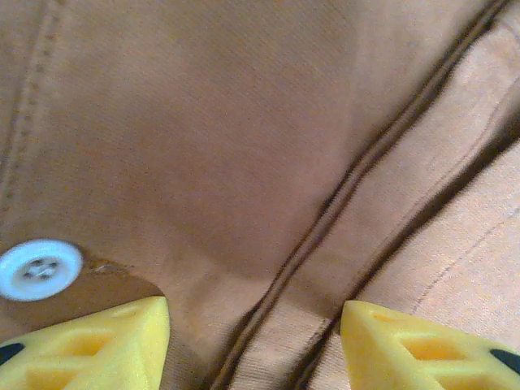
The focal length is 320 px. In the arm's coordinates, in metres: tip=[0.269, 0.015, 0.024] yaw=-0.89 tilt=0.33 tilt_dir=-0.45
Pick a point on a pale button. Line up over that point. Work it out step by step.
Pale button: at (39, 270)
Going straight down, the gripper lands at: (257, 314)
Offset right in the picture: about -0.052 m
Offset up in the picture: about 0.023 m
Picture right, in the arm's axes = (cos(yaw), sin(yaw)) = (cos(-0.89), sin(-0.89)) = (0.629, -0.777)
Picture up, in the arm's axes = (-sin(yaw), cos(yaw)) = (0.777, 0.629)
Move = offset right * picture right + offset up * picture up = -0.052 * (0.629, -0.777) + 0.023 * (0.777, 0.629) = (-0.015, 0.055) m
Goal = tip + move = (0.269, 0.015) + (-0.015, 0.055) = (0.254, 0.070) m
Length of the move = sqrt((-0.015)^2 + 0.055^2) = 0.057 m
Lined up already (within 0.02 m)? 0.057 >= 0.02, so no
